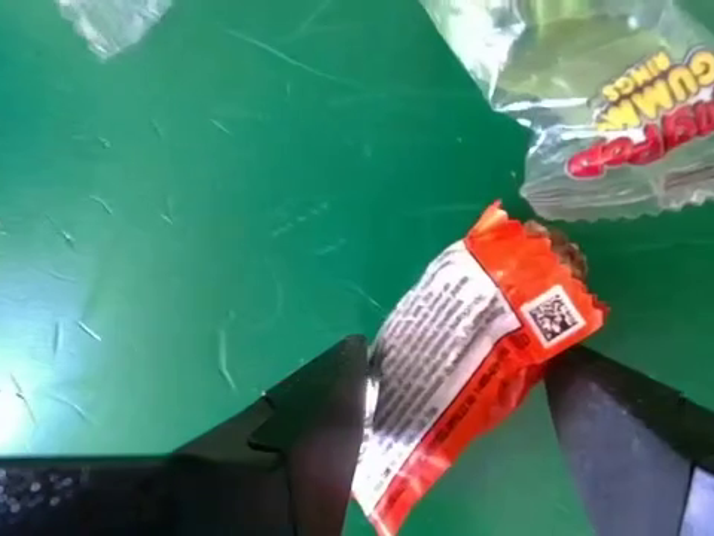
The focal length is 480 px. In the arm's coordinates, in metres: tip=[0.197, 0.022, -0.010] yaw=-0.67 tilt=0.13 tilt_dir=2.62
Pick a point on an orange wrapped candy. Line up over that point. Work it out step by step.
Orange wrapped candy: at (464, 350)
Where the gripper would land: (459, 357)
Gap right in the picture ≈ 0.001 m
Gap up in the picture ≈ 0.011 m
Picture right, in the arm's axes = (cos(yaw), sin(yaw)) = (cos(-0.67), sin(-0.67)) = (0.784, -0.621)
Picture up, in the arm's axes = (-sin(yaw), cos(yaw)) = (0.621, 0.784)
Move = gap right × picture right + gap up × picture up = 0.001 × (0.784, -0.621) + 0.011 × (0.621, 0.784) = (0.008, 0.008) m
Target = tip + move = (0.197, 0.022) + (0.008, 0.008) = (0.205, 0.030) m
Length of the move = √(0.008² + 0.008²) = 0.011 m
Lined up before moving (within 0.02 m)? 0.011 < 0.02, so yes
